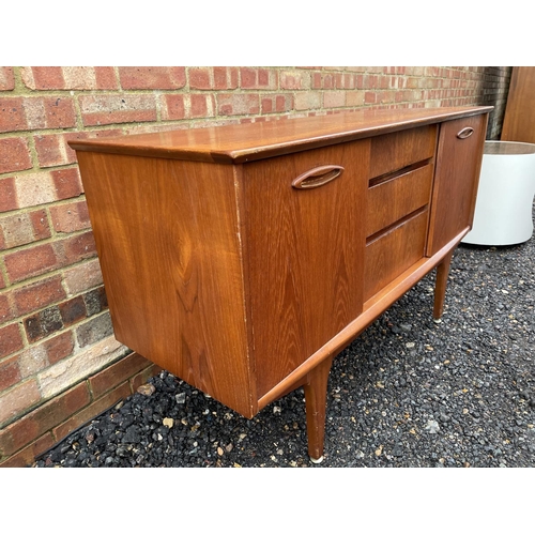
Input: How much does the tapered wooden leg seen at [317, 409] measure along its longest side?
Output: 0.8 feet.
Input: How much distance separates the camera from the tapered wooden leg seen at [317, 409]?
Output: It's about 5.6 feet away.
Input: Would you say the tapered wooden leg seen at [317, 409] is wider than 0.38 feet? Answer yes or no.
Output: no
